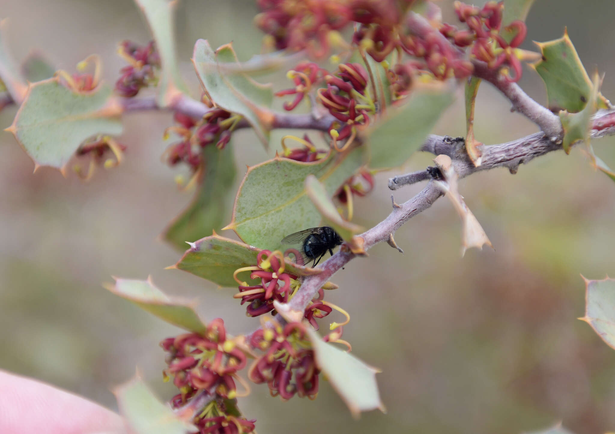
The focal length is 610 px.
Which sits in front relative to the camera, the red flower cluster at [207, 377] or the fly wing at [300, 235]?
The red flower cluster.
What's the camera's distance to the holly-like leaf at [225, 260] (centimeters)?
7.9 cm.
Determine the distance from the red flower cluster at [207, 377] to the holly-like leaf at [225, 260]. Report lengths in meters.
0.016 m.
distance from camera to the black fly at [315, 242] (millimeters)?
87 mm.
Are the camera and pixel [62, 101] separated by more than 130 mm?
No.
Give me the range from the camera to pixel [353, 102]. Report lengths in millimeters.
79 mm.
